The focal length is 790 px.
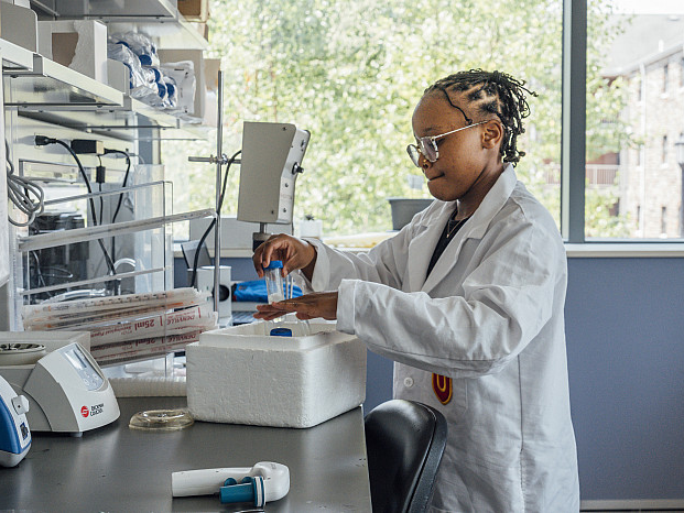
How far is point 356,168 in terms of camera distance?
3625 millimetres

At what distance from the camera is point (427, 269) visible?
175cm

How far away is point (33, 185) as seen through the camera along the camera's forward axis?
1.50 m

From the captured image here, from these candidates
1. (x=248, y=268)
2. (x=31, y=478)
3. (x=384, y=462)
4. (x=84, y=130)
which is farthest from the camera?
(x=248, y=268)

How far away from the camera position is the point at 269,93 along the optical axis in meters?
3.59

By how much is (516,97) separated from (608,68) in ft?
6.55

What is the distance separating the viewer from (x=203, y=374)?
134 centimetres

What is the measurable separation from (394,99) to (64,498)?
9.20 feet

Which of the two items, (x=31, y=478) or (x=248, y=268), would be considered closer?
(x=31, y=478)

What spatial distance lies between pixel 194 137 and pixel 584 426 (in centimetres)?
189

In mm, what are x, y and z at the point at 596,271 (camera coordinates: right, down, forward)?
(982, 57, 3055)

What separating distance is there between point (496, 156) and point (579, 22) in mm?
1913

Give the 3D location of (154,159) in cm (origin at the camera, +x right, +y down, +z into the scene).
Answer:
(-80, -42, 341)

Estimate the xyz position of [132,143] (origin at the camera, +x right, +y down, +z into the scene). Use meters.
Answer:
(-0.78, -0.42, 2.97)

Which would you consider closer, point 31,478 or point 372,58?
point 31,478

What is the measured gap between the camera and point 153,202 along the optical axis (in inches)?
82.4

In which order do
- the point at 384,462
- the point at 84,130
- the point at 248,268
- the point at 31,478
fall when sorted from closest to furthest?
the point at 31,478 < the point at 384,462 < the point at 84,130 < the point at 248,268

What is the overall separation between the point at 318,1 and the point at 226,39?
1.46 ft

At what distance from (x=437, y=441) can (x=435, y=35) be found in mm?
2627

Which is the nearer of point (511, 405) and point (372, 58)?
point (511, 405)

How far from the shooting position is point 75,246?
6.98 feet

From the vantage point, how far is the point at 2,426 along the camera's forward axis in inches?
44.4

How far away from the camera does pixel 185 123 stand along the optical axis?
2502mm
